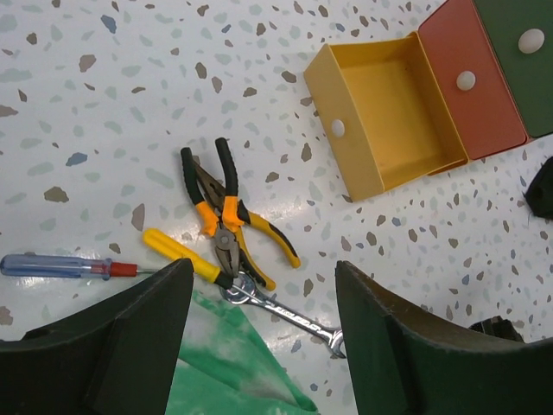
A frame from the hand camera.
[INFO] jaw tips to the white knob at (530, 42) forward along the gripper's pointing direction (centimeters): 25
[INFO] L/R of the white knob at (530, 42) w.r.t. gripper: right
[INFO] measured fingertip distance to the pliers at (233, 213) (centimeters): 20
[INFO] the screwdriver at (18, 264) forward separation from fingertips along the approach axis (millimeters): 72
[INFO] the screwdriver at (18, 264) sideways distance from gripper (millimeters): 210 to the left
